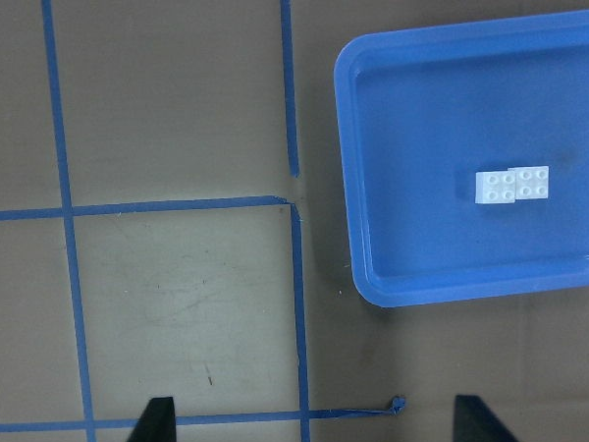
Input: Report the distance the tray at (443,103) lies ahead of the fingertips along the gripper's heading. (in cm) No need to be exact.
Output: 33 centimeters
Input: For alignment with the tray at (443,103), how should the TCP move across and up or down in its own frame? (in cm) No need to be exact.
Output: right by 15 centimeters / up by 16 centimeters
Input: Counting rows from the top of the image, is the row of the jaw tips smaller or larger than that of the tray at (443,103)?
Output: larger
